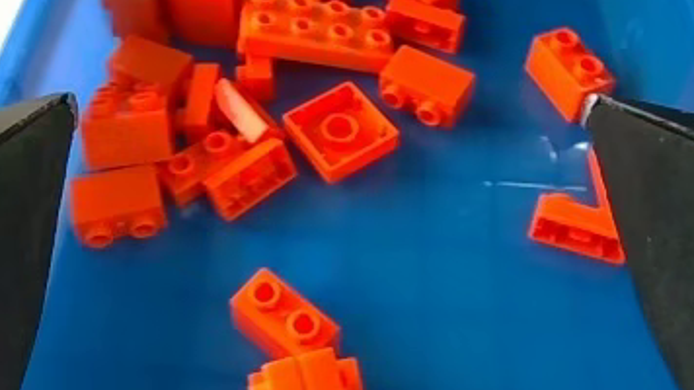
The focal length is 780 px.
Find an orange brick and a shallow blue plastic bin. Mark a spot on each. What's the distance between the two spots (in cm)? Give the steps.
Orange brick: pixel (283, 26), depth ≈ 29.4 cm
Shallow blue plastic bin: pixel (500, 338), depth ≈ 23.2 cm
Offset in the image plane ≈ 11.8 cm
Depth offset = 29.4 − 23.2 = 6.2 cm
Straight-line distance = √(offset in the image plane² + depth offset²) = √(11.8² + 6.2²) = 13.3 cm
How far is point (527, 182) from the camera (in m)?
0.27
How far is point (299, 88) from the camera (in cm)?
29.7
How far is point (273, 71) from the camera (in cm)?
29.6
